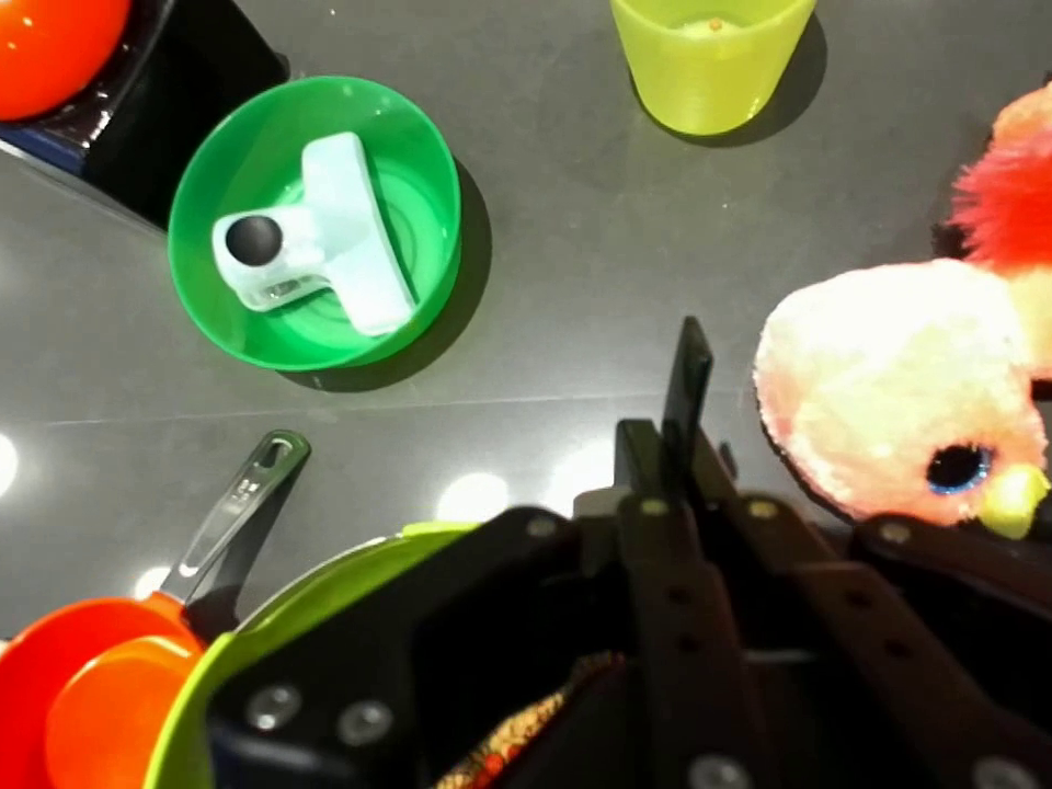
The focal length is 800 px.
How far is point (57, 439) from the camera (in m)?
0.376
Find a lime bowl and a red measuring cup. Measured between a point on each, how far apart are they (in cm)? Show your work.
Lime bowl: pixel (298, 338), depth ≈ 35.1 cm
Red measuring cup: pixel (79, 686), depth ≈ 33.3 cm
Difference across the image ≈ 16.9 cm
Depth difference = 35.1 − 33.3 = 1.8 cm
Straight-line distance = √(difference across the image² + depth difference²) = √(16.9² + 1.8²) = 17.0 cm
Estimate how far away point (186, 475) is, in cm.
35.9
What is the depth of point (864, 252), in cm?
31.5
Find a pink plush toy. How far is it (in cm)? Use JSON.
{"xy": [907, 349], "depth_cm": 23.8}
